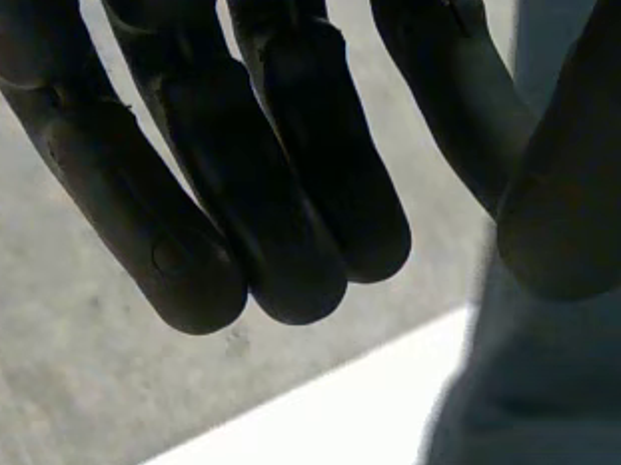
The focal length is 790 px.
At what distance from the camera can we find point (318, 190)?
14.1cm

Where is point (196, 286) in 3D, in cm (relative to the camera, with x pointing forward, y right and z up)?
(13.1, -1.8, -0.9)

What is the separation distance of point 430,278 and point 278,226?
751 millimetres

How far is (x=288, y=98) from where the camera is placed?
143mm

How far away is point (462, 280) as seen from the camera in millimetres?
893

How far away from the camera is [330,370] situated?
80.7cm

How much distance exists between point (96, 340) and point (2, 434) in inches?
4.20

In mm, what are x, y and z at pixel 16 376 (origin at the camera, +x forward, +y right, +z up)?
(661, -241, -120)

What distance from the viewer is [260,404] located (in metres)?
0.768

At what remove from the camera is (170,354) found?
28.56 inches

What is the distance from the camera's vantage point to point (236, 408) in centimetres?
75.5

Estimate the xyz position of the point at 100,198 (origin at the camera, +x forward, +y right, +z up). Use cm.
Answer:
(13.0, -3.3, 0.5)

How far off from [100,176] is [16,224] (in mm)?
572

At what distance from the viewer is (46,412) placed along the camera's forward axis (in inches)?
26.42

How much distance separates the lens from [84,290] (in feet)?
2.262
